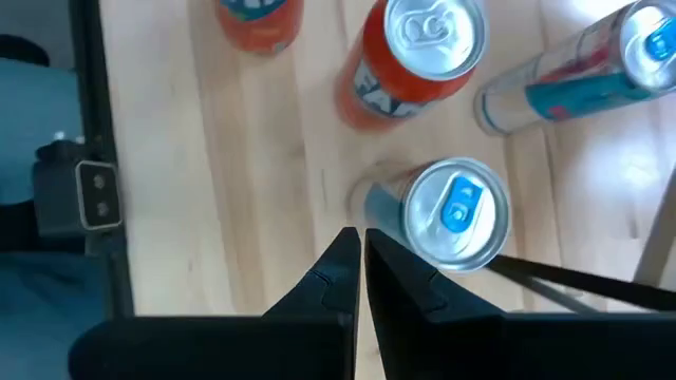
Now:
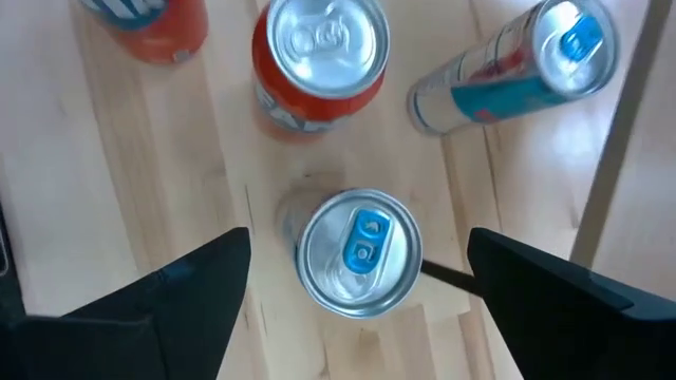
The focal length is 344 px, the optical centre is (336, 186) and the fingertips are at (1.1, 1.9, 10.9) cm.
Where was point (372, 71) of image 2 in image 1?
[469, 60]
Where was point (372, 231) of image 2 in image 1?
[466, 196]
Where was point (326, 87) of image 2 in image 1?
[428, 71]
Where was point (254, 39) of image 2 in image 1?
[368, 25]
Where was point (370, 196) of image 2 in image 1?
[465, 165]
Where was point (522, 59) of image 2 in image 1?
[607, 56]
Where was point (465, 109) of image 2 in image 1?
[537, 106]
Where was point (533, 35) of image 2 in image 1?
[621, 34]
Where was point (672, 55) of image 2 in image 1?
out of view
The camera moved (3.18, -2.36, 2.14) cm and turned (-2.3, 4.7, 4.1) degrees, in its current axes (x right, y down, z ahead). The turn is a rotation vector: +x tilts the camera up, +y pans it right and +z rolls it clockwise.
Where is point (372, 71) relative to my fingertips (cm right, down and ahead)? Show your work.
In image 1: (469, 60)
Lens distortion: small
Corrected for the turn = (469, 60) rotated by (2.3, -4.7, -4.1) degrees = (430, 40)
Parallax in x = 430 − 372 = 58 px
Pixels from centre = 430 − 336 = 94 px
Depth = (focal length × move right − pixels from centre × move ahead) / parallax = (344 × 3.18 − 94 × 2.14) / 58 = (1093.92 − 201.16) / 58 = 892.76 / 58 = 15.4 cm
Right of the camera = (x − centre x) × depth / focal length = (372 − 336) × 15.4 / 344 = 1.6 cm
Down from the camera = (y − centre y) × depth / focal length = (71 − 186) × 15.4 / 344 = -5.1 cm
From the fingertips = (right, down, depth) − fingertips = (1.6, -5.1, 15.4) − (1.1, 1.9, 10.9) = (0.5, -7.0, 4.5) cm
If I closed now, would that point be between the fingertips? no
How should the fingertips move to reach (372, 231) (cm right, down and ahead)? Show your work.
In image 1: (466, 196)
Lens distortion: small
Corrected for the turn = (466, 196) rotated by (2.3, -4.7, -4.1) degrees = (435, 174)
Parallax in x = 435 − 372 = 63 px
Pixels from centre = 435 − 336 = 99 px
Depth = (focal length × move right − pixels from centre × move ahead) / parallax = (344 × 3.18 − 99 × 2.14) / 63 = (1093.92 − 211.86) / 63 = 882.06 / 63 = 14.0 cm
Right of the camera = (x − centre x) × depth / focal length = (372 − 336) × 14.0 / 344 = 1.5 cm
Down from the camera = (y − centre y) × depth / focal length = (231 − 186) × 14.0 / 344 = 1.8 cm
From the fingertips = (right, down, depth) − fingertips = (1.5, 1.8, 14.0) − (1.1, 1.9, 10.9) = (0.4, -0.1, 3.1) cm
If I closed now, would that point be between the fingertips? no
